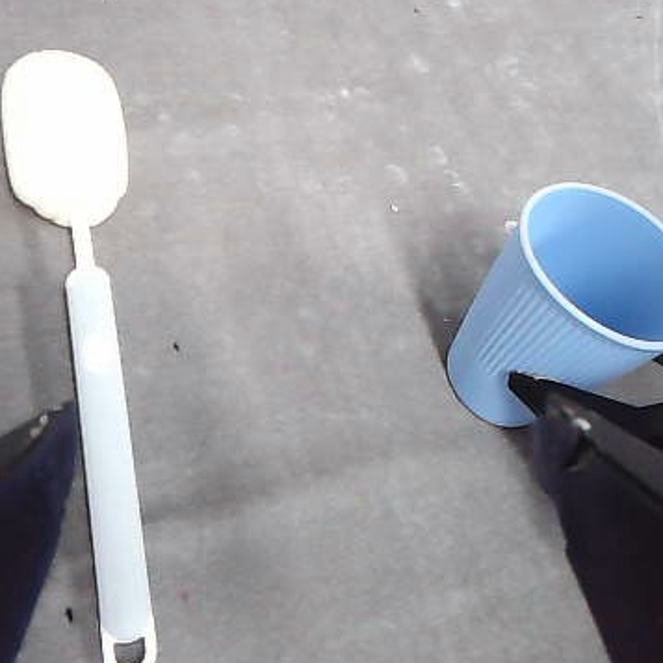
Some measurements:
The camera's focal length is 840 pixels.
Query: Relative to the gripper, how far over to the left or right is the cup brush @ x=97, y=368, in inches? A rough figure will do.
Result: To line the gripper up with the cup brush @ x=97, y=368, it needs to move 3 in left.
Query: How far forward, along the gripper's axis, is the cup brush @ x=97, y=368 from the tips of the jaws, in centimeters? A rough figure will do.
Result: The forward distance from the fingertips along the approach axis to the cup brush @ x=97, y=368 is 19 cm.
